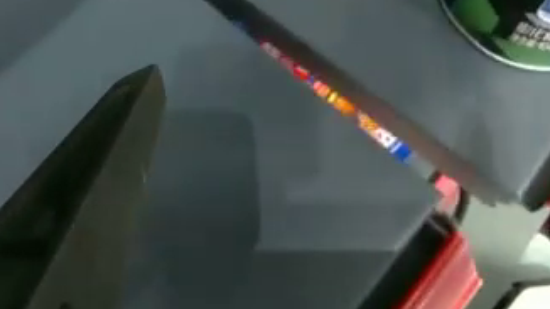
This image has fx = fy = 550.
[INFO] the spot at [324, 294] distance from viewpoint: 16 centimeters
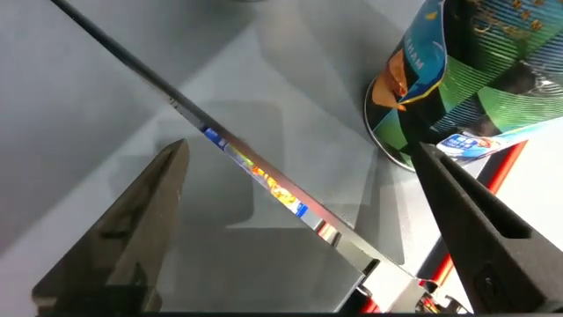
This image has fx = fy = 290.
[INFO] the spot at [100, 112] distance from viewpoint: 15 centimeters
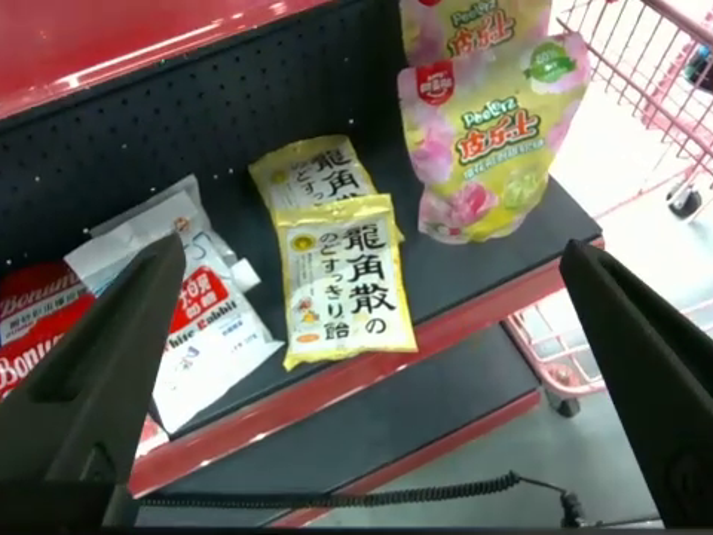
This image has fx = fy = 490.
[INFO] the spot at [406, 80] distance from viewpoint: 43 centimeters
